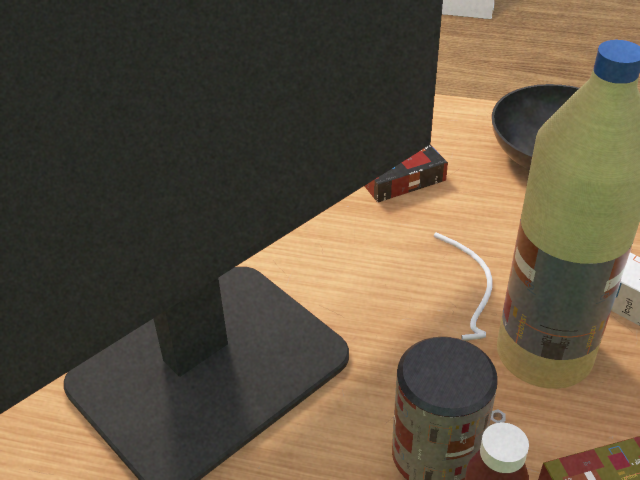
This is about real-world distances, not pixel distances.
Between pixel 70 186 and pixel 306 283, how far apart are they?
1.124 ft

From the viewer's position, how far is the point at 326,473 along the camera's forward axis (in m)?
0.679

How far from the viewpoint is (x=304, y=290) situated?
2.724 feet

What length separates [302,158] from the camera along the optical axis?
69.1cm

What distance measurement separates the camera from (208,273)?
68.1 centimetres

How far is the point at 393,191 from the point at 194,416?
1.150ft

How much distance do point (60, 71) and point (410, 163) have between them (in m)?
0.510

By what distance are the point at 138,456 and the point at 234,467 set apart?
7.9 centimetres

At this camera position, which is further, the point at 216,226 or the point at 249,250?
the point at 249,250

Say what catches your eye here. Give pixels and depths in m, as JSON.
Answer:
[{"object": "bottle", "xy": [575, 226], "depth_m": 0.610}]

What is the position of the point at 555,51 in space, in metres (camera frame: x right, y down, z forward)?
(0.686, -0.549, 2.430)

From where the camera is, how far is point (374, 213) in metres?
0.913

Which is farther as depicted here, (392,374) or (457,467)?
(392,374)

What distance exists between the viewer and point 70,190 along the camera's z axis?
0.540 m

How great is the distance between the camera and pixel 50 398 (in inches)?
29.13

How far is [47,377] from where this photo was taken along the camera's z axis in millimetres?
612

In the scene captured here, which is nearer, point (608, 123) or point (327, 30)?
point (608, 123)

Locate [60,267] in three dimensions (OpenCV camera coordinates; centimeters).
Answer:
(-17.6, 1.9, 56.7)
